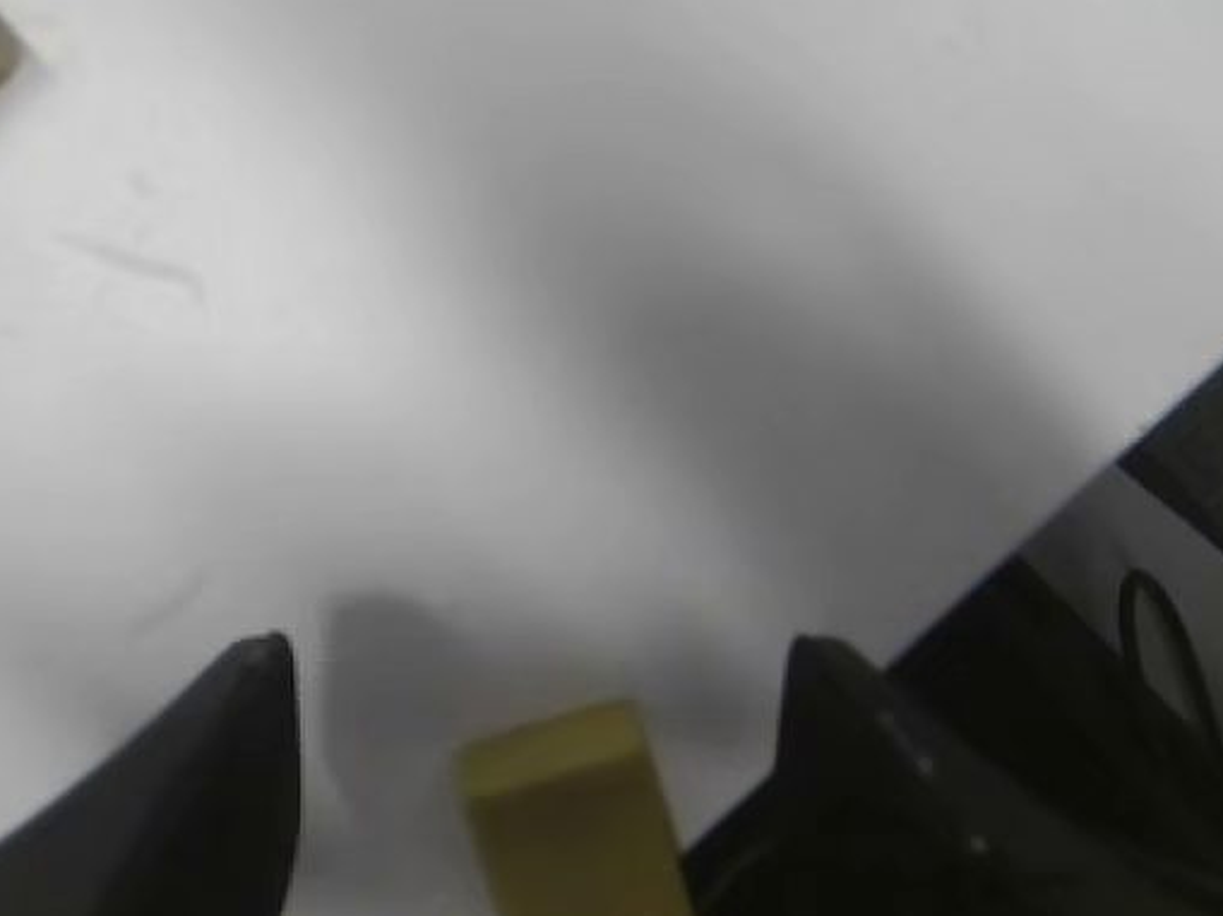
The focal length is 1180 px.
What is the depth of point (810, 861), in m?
0.11
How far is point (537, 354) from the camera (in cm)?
13.3
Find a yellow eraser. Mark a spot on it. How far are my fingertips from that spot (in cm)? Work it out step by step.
Where the fingertips would meet: at (531, 718), depth ≈ 12.0 cm
Yellow eraser: at (565, 799), depth ≈ 13.2 cm
Forward = object depth − fingertip depth = 13.2 − 12.0 = 1.2 cm
Right of the fingertips ≈ 0.4 cm
Down from the fingertips ≈ 1.2 cm
Distance = √(forward² + right² + down²) = √(1.2² + 0.4² + 1.2²) = 1.7 cm
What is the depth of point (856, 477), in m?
0.14
